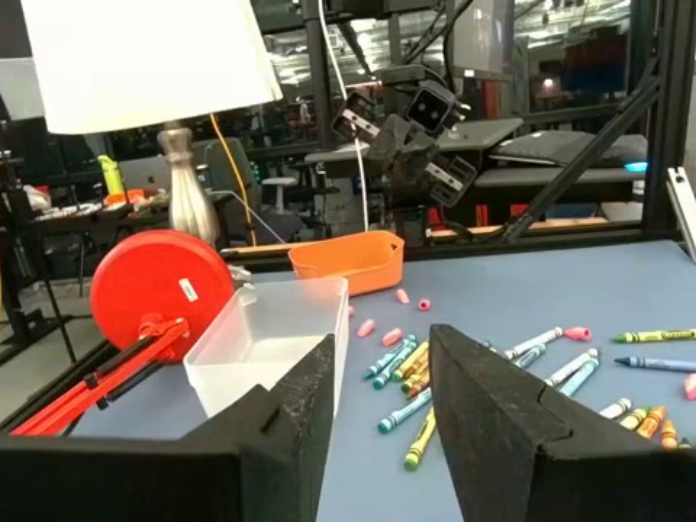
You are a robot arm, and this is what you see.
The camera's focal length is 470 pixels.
Next: the spot at (271,210) or the spot at (648,303), which is closer to the camera? Reply in plain English. Depth-wise, of the spot at (271,210) and the spot at (648,303), the nearer is the spot at (648,303).
If I drew a straight line from the spot at (654,416) to the spot at (648,303), how long would it be? Reply in plain English. The distance of the spot at (654,416) from the spot at (648,303) is about 22.3 cm.
closer one? the spot at (292,406) / the spot at (654,416)
Reply in plain English. Of the spot at (292,406) and the spot at (654,416), the shallower in depth is the spot at (292,406).
What's the as-the-crow-flies distance from the spot at (680,41) to the spot at (74,26)? Reply in plain English. The direct distance between the spot at (680,41) and the spot at (74,26) works out to 71.9 cm.
